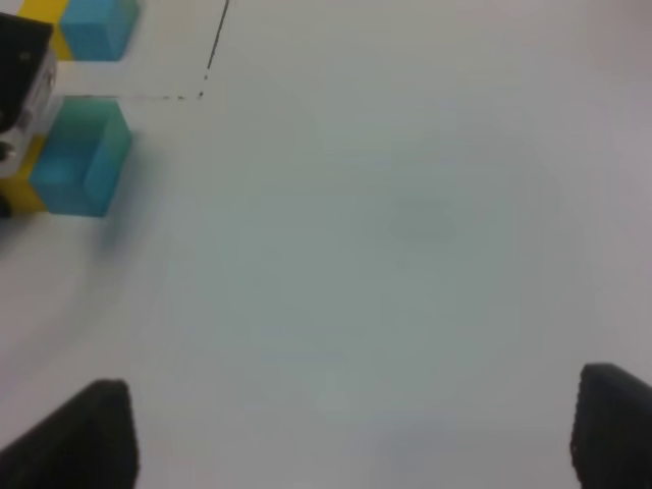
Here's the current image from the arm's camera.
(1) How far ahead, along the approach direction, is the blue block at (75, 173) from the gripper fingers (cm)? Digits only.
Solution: 31.1
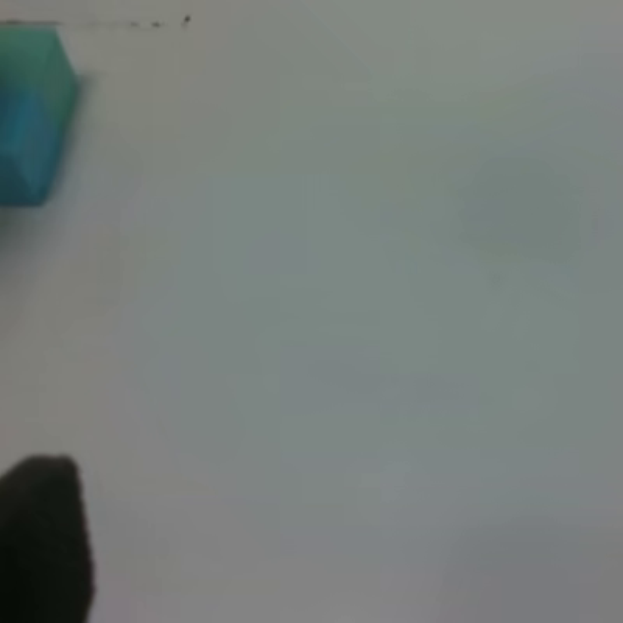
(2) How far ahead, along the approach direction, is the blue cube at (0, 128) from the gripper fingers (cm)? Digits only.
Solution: 31.6
